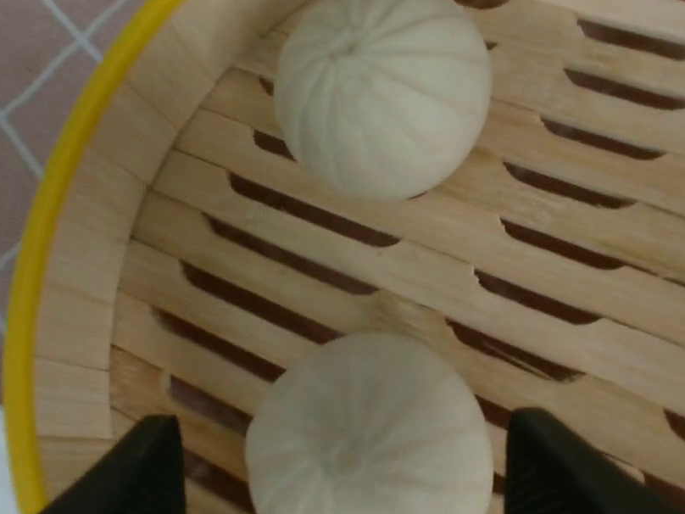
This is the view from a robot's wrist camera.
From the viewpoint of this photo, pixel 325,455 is 14.5 cm away.
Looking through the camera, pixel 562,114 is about 19.5 cm away.
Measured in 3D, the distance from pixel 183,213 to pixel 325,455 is 9.2 cm.
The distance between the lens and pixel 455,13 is 17.8 cm.
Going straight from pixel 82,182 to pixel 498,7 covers 11.7 cm.
